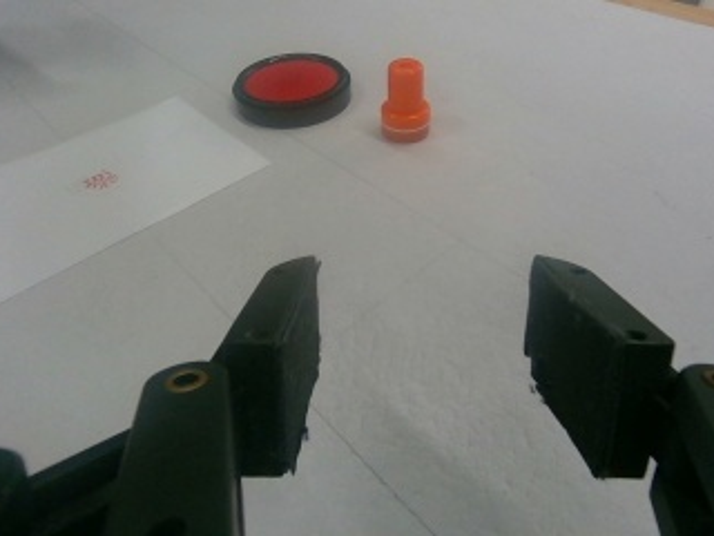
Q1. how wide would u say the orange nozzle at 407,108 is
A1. 1.8 cm

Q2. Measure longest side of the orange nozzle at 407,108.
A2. 4.0 cm

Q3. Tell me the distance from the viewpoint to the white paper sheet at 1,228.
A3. 22.1 cm

